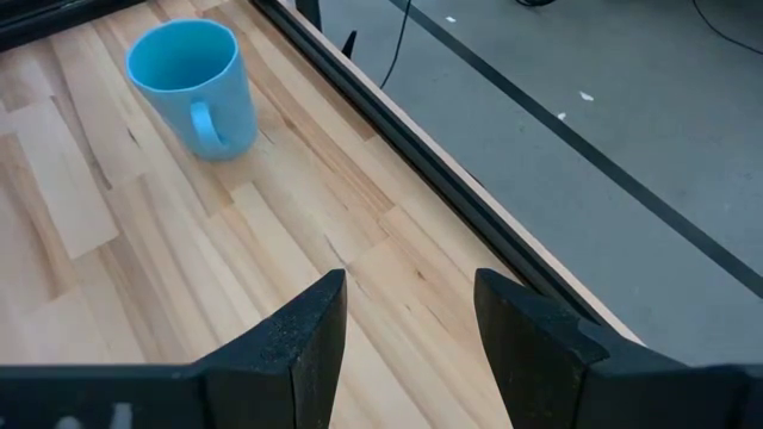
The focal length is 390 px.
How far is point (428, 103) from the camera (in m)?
1.626
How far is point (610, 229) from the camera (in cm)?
135.2
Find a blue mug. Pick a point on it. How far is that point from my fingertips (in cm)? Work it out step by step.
Where the fingertips would meet: at (419, 282), depth ≈ 10.9 cm
Blue mug: at (186, 72), depth ≈ 36.0 cm
Ahead = object depth - fingertip depth = 36.0 - 10.9 = 25.1 cm
Right of the fingertips ≈ -19.4 cm
Down from the fingertips ≈ -15.4 cm
Distance = √(ahead² + right² + down²) = √(25.1² + (-19.4)² + (-15.4)²) = 35.3 cm
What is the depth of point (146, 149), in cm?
38.3
